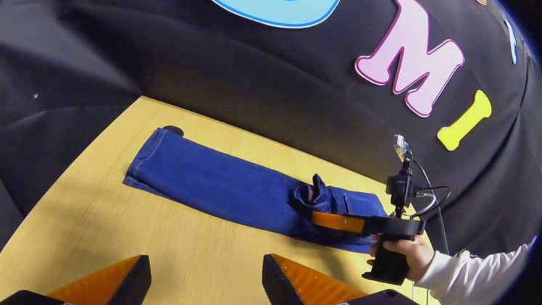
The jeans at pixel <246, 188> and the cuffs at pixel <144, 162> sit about 0.215 metres from each other.
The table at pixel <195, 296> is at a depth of 0.257 metres.
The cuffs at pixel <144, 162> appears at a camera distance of 0.386 metres.
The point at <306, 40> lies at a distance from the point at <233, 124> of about 0.326 metres.
